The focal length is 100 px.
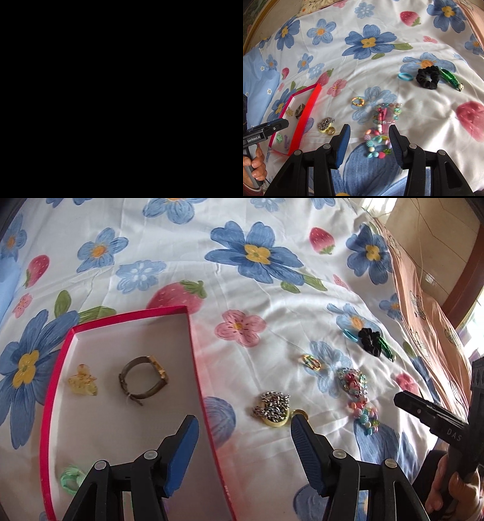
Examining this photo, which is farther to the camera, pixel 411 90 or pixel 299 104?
pixel 299 104

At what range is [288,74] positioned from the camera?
0.622 meters

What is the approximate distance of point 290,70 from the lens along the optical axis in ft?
2.017

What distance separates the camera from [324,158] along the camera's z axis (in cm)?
6.2

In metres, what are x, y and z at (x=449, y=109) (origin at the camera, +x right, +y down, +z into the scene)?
(0.179, 0.024, 0.159)

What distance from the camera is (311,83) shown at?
0.477 meters

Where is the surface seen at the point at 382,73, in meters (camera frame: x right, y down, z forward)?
(0.056, -0.075, 0.298)

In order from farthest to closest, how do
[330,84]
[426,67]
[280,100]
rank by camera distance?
[280,100]
[330,84]
[426,67]

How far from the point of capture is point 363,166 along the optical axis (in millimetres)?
146

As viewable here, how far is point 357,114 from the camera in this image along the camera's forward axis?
23.8 cm

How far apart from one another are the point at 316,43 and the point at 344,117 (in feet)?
1.690

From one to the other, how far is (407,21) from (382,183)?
65.3cm

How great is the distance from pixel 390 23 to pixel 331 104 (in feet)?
1.680

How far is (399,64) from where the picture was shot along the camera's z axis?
0.304 meters

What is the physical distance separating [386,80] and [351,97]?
0.347 feet

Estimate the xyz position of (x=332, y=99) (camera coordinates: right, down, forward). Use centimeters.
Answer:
(-9.6, 0.4, 31.3)

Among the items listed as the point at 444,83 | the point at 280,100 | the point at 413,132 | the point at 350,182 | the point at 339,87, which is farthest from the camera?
the point at 280,100

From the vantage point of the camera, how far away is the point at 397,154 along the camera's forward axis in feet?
0.250

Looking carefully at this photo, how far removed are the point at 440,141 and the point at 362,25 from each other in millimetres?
599

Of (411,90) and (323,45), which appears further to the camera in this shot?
(323,45)

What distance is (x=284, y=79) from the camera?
619mm

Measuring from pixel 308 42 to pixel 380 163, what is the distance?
68.3cm

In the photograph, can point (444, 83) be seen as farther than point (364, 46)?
No
